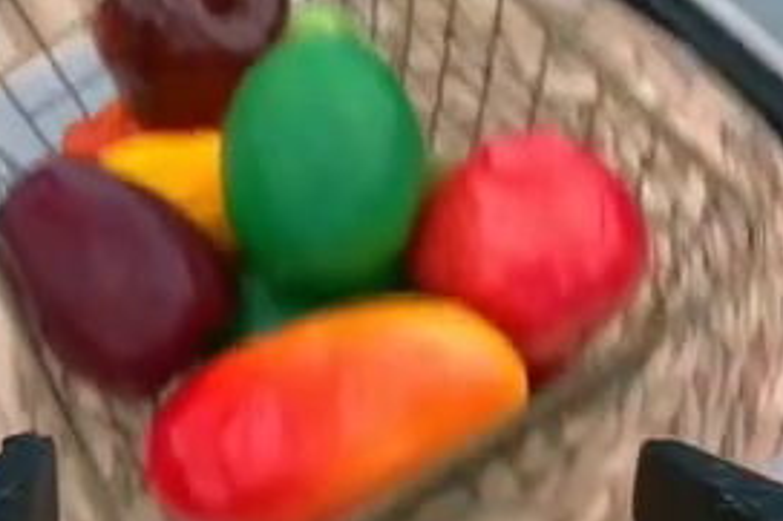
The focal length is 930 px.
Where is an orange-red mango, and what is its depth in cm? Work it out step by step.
Location: (335, 413)
Opposite edges: (160, 503), (490, 325)
Apparent size = sqrt((490 - 160)**2 + (503 - 325)**2) = 375 px
True size ~ 11.5 cm
Depth = focal length * true size / apparent size = 930 * 11.5 / 375 = 28.5 cm
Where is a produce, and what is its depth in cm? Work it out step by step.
Location: (344, 482)
Opposite edges: (160, 505), (492, 325)
Apparent size = sqrt((492 - 160)**2 + (505 - 325)**2) = 378 px
True size ~ 11.6 cm
Depth = focal length * true size / apparent size = 930 * 11.6 / 378 = 28.5 cm
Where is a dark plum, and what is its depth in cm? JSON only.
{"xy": [113, 263], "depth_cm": 29.5}
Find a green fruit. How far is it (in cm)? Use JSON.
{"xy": [320, 153], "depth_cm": 29.0}
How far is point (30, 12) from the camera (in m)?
0.589
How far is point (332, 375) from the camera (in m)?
0.276
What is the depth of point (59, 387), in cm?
45.2
